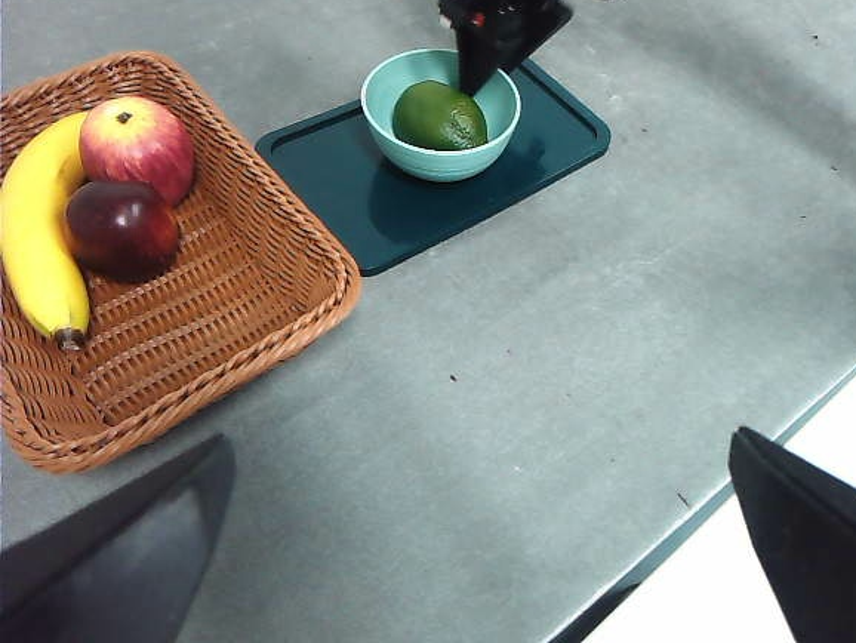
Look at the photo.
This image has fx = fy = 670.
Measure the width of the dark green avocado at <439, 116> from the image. roughly 7.0 cm
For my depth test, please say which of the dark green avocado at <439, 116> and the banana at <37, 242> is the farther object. The dark green avocado is further.
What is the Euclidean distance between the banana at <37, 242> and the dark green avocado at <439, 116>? ~27.4 cm
